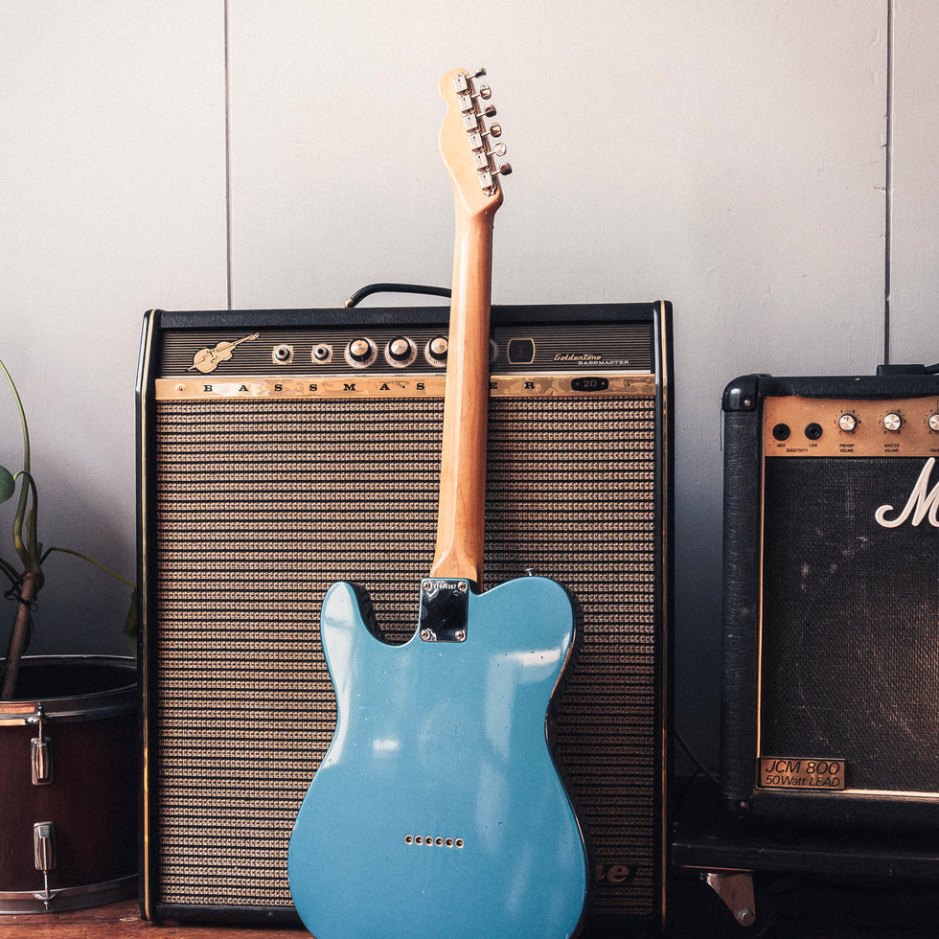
**Question:** Estimate how far the drum lug located at <45, 857> lies from the guitar neck located at <469, 327> in the physical scene. Report lengths in meters. Round it.
**Answer:** 0.8

**Question:** How far away from the viewer does the drum used as planter sit, in meters? Round it.
**Answer:** 1.6

**Question:** Find the depth of the drum lug located at <45, 857>. Report lengths in meters. Round it.
**Answer:** 1.6

**Question:** What's the end-to-end length of the drum lug located at <45, 857>, in meters? Round it.
**Answer:** 0.1

**Question:** Please report the distance between the lens and the guitar neck located at <469, 327>. Report lengths in meters. Round it.
**Answer:** 1.5

